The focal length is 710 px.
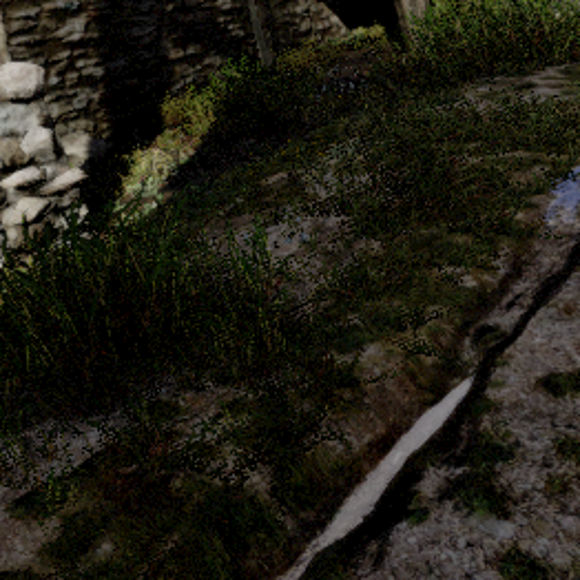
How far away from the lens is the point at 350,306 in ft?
9.06

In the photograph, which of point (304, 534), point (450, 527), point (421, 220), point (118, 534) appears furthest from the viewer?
point (421, 220)

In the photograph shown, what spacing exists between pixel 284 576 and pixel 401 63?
5.73 metres

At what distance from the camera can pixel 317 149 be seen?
16.2 feet

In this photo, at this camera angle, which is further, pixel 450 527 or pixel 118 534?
pixel 118 534

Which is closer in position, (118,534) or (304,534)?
(304,534)

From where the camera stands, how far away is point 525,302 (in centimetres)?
267

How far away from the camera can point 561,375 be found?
225 centimetres

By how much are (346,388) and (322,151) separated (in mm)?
2735

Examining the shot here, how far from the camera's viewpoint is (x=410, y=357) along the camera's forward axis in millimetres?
2556

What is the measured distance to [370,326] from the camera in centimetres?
278

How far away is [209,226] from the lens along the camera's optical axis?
4139mm

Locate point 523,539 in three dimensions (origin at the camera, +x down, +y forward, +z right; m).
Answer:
(0.56, 1.78, 0.56)

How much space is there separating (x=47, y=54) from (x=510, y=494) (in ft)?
18.9

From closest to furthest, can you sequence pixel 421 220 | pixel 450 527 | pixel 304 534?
pixel 450 527 < pixel 304 534 < pixel 421 220

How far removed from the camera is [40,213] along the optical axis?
14.3 ft

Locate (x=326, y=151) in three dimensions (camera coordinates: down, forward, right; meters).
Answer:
(-1.02, 5.03, 0.27)

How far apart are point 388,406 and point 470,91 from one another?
12.9ft

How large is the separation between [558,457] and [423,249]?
1426 mm

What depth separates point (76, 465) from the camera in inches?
96.6

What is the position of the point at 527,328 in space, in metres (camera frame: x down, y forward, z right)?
(0.12, 2.51, 0.84)

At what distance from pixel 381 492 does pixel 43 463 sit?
112 centimetres
